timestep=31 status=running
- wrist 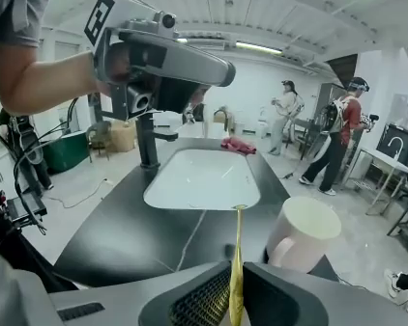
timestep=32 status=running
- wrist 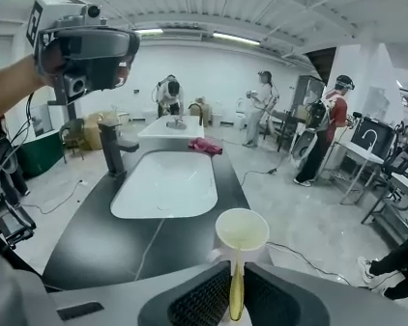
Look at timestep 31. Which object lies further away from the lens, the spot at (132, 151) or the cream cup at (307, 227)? spot at (132, 151)
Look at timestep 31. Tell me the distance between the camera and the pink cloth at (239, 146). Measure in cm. 66.9
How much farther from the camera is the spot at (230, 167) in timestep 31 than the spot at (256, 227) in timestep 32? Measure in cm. 37.5
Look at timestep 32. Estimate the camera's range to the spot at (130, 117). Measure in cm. 494.4
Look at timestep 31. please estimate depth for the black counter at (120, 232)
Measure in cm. 24.4
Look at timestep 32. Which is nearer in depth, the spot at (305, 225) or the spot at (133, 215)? spot at (133, 215)
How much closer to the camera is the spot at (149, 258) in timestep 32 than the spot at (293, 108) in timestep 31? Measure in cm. 218.7
